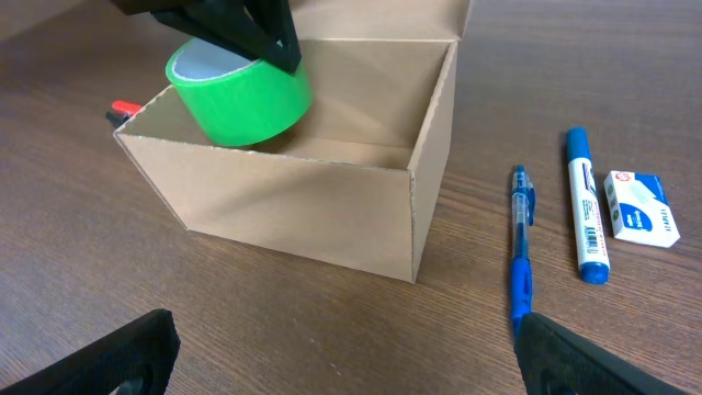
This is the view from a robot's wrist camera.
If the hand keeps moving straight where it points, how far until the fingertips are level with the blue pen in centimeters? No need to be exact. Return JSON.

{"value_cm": 17}

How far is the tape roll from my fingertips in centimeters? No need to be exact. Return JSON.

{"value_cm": 18}

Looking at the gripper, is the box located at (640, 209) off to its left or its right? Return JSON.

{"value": "right"}

